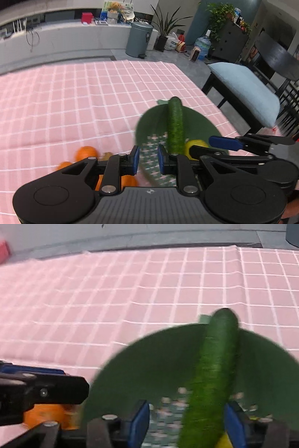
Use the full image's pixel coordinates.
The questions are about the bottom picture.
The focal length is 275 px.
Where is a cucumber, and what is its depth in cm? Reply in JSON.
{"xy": [210, 388], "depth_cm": 22.6}
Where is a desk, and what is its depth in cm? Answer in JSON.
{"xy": [155, 285], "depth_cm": 47.2}
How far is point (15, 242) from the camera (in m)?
1.701
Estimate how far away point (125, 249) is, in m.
1.554
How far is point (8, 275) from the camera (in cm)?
58.7
